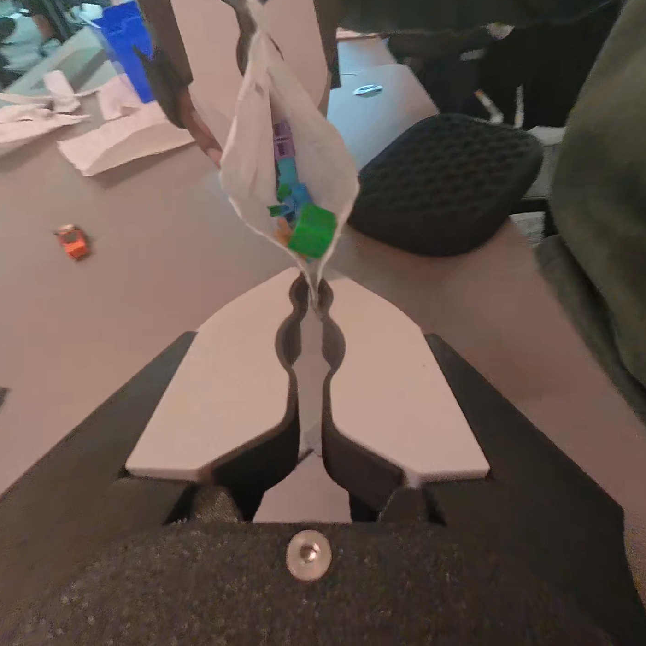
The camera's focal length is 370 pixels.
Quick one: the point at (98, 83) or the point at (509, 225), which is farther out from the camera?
the point at (98, 83)
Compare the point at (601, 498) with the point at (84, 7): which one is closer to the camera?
the point at (601, 498)
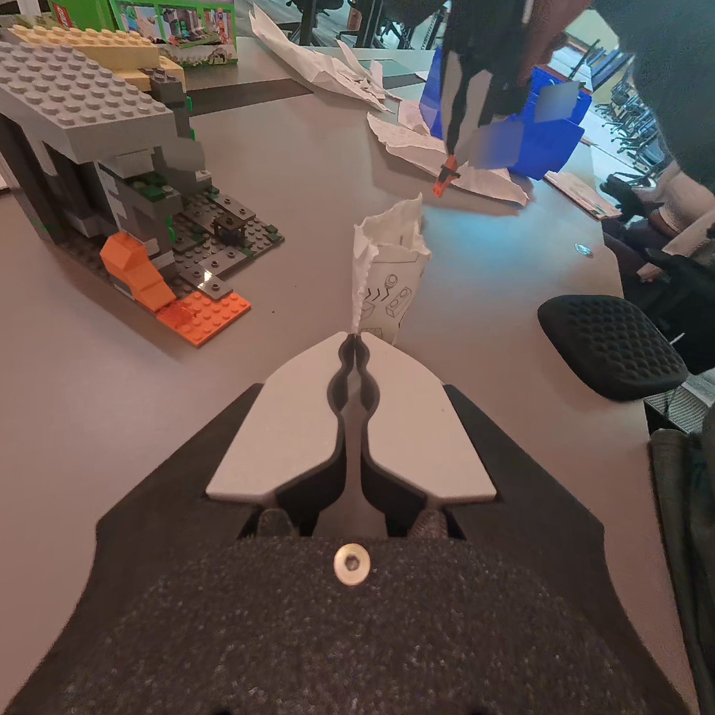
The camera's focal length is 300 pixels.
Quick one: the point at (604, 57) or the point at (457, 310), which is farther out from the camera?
the point at (604, 57)
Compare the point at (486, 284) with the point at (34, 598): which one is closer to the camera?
the point at (34, 598)
